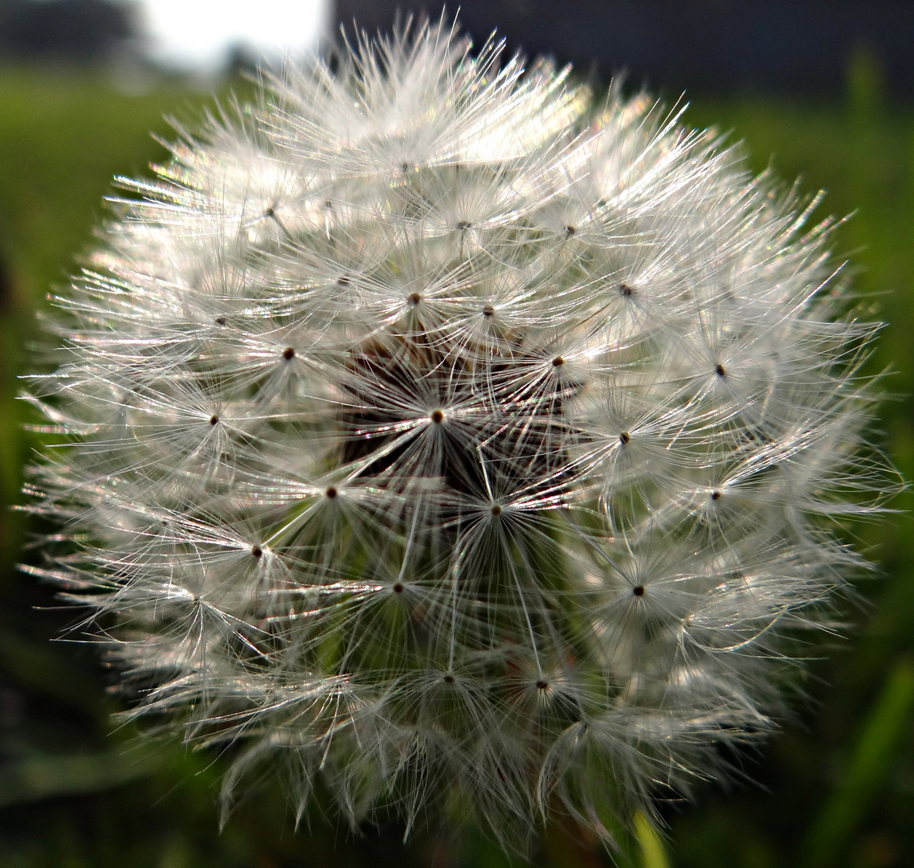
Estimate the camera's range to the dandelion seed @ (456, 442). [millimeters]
60 millimetres, roughly.
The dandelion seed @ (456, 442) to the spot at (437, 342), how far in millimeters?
It comes to 5 millimetres.
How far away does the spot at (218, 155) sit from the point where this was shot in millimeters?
Estimated at 70 millimetres.
